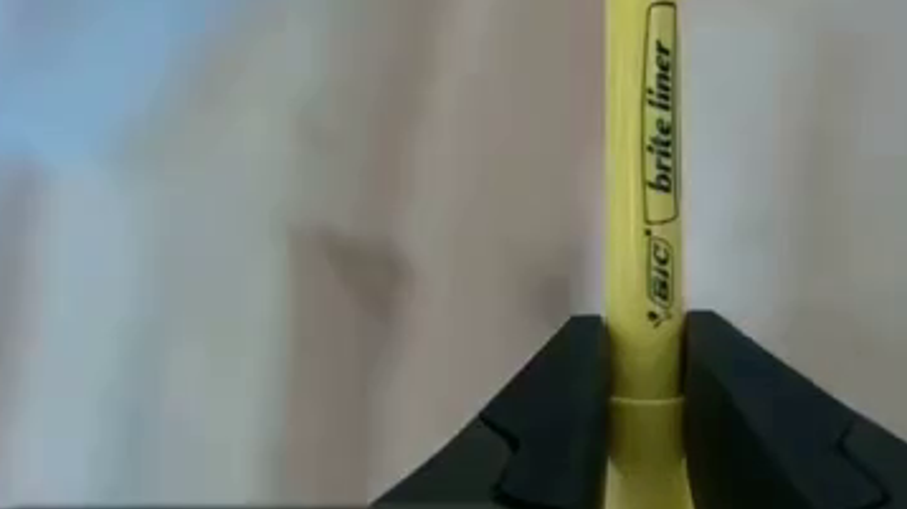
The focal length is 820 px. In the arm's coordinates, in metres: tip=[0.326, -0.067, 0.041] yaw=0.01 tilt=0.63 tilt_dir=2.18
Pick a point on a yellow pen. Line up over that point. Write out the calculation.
Yellow pen: pixel (647, 492)
Where the gripper would land: (651, 356)
Offset right in the image ≈ 0.003 m
Offset up in the image ≈ -0.016 m
Image right, in the arm's axes = (cos(yaw), sin(yaw)) = (cos(0.01), sin(0.01)) = (1.000, 0.010)
Image up, in the arm's axes = (-sin(yaw), cos(yaw)) = (-0.010, 1.000)
Move = offset right × image right + offset up × image up = 0.003 × (1.000, 0.010) + (-0.016) × (-0.010, 1.000) = (0.003, -0.016) m
Target = tip + move = (0.326, -0.067) + (0.003, -0.016) = (0.329, -0.083) m
Length of the move = √(0.003² + (-0.016)²) = 0.016 m
Already lined up (within 0.02 m)? 0.016 < 0.02, so yes
